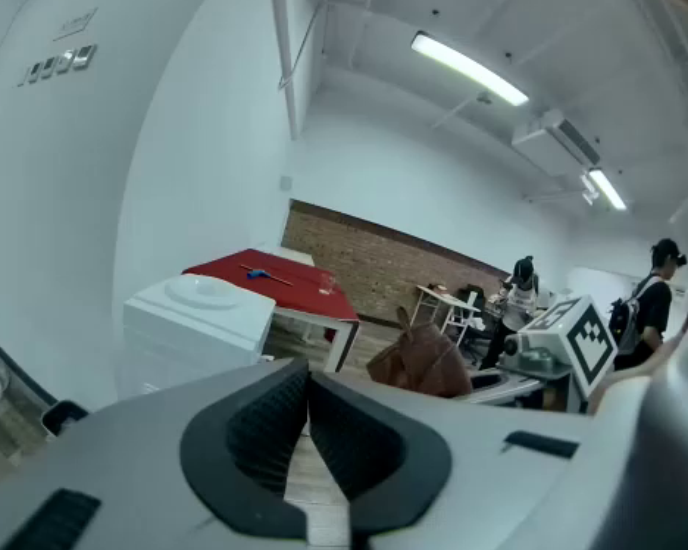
In this photo, of pixel x=109, y=286 and pixel x=199, y=236, the one closer to the camera is pixel x=109, y=286.
The range from the camera to pixel x=380, y=118 is 2.70 metres.
Pixel x=341, y=71 lies at roughly 2.22 metres from the camera.
When pixel x=263, y=231 and pixel x=416, y=172 are compared by camera distance, the farther is pixel x=416, y=172.
From the viewpoint of this photo, pixel x=353, y=209 is 2.87 metres away.
